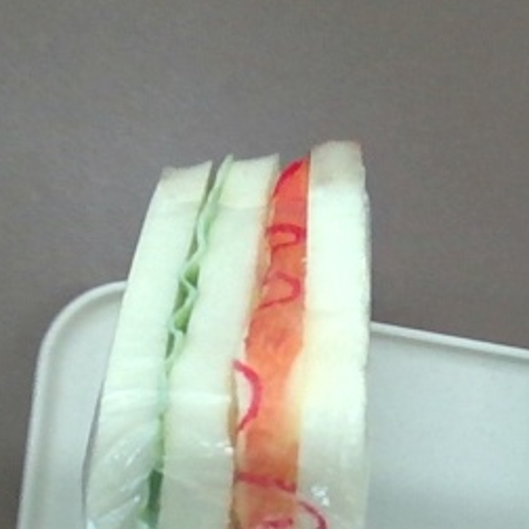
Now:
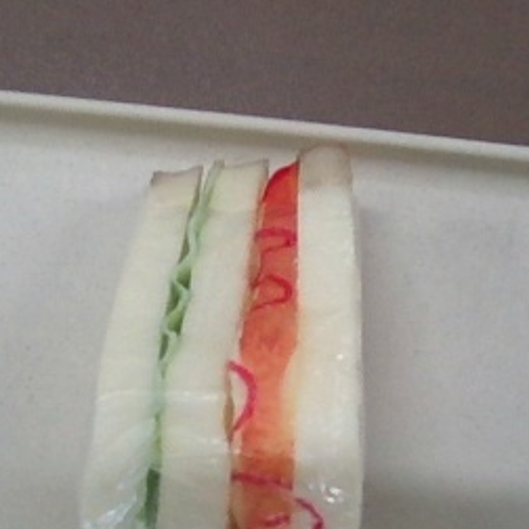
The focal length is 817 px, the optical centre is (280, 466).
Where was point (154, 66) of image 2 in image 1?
[437, 300]
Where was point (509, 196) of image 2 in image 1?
out of view
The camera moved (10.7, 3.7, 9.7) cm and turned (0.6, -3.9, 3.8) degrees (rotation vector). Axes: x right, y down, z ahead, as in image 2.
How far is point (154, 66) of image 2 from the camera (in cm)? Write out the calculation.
Match in image 1: (437, 300)
Lens distortion: small
With the camera's turn undone = (437, 300) rotated by (-0.6, 3.9, -3.8) degrees = (484, 294)
Disparity in x = 484 − 154 = 330 px
Pixels from centre = 484 − 280 = 204 px
Depth = (focal length × move right − pixels from centre × move ahead) / disparity = (817 × 10.7 − 204 × 9.7) / 330 = (8741.9 − 1978.8) / 330 = 6763.1 / 330 = 20.5 cm
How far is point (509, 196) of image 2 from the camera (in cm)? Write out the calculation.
Match in image 1: out of view, so can't triangulate
Estimated depth ≈ 20.8 cm
